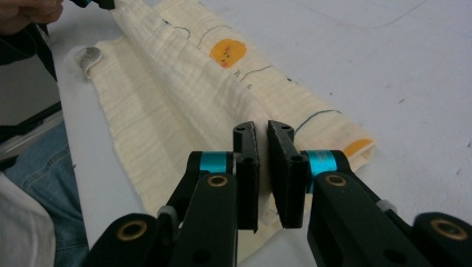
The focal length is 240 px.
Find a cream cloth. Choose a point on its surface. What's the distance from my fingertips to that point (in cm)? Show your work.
Where the fingertips would meet: at (254, 147), depth ≈ 11.2 cm
Cream cloth: at (186, 82), depth ≈ 18.7 cm
Forward = object depth - fingertip depth = 18.7 - 11.2 = 7.5 cm
Right of the fingertips ≈ -4.7 cm
Down from the fingertips ≈ -4.5 cm
Total distance = sqrt(forward^2 + right^2 + down^2) = sqrt(7.5^2 + (-4.7)^2 + (-4.5)^2) = 9.9 cm
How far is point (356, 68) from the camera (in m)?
0.178
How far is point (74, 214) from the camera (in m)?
0.285
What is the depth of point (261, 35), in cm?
22.9
